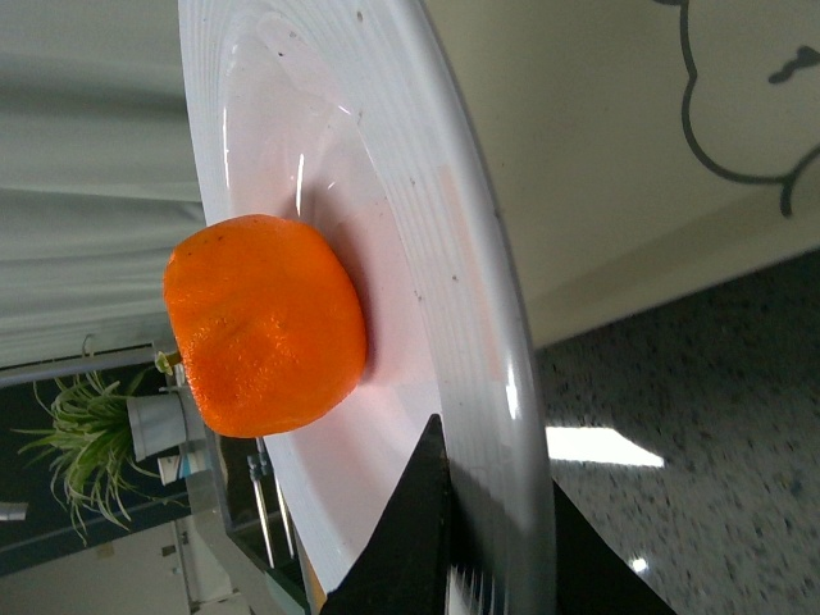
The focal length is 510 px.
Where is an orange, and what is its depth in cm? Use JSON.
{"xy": [263, 327], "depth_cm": 13.8}
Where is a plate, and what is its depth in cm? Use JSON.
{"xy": [495, 333], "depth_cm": 5.8}
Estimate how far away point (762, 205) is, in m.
0.126
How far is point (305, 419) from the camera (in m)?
0.152
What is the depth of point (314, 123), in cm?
15.1
